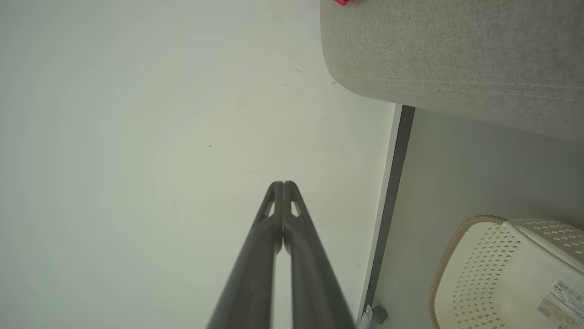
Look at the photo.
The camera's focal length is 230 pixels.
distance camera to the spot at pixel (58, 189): 0.60 meters.
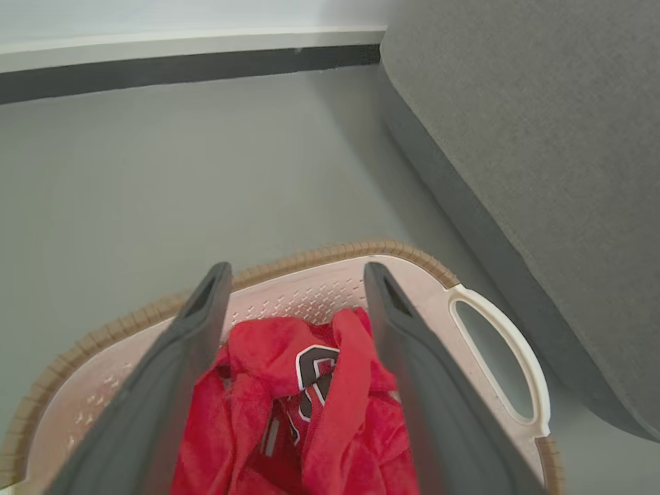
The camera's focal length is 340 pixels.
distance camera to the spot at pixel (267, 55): 0.48 meters.
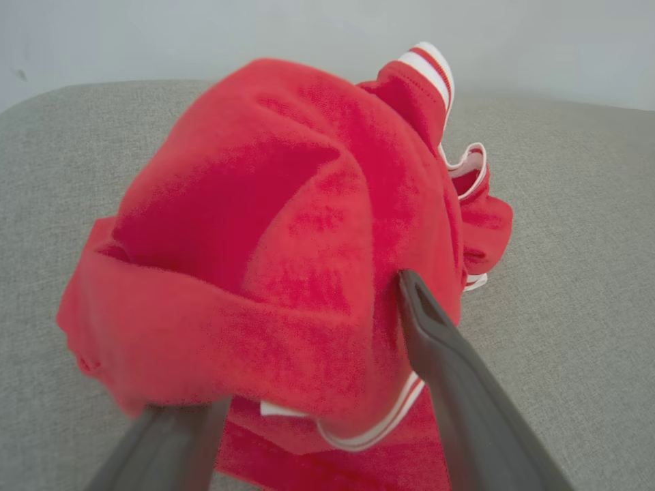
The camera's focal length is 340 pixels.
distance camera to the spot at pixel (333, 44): 0.41 meters.
